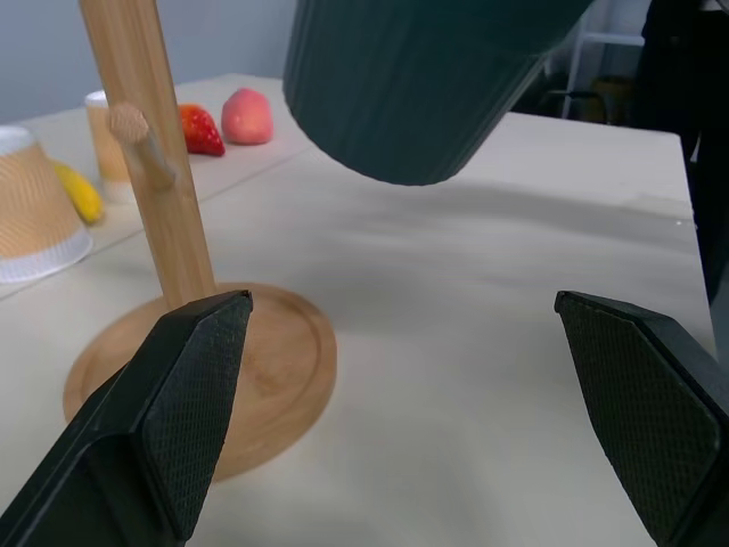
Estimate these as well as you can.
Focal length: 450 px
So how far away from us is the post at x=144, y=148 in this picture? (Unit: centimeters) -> 15.7 centimeters
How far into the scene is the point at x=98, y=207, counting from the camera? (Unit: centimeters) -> 36.8 centimeters
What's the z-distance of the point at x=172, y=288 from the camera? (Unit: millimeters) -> 187 millimeters
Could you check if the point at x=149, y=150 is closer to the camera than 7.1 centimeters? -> No
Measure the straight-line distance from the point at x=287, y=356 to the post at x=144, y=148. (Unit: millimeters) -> 116 millimeters
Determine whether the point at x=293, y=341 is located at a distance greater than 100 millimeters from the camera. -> Yes
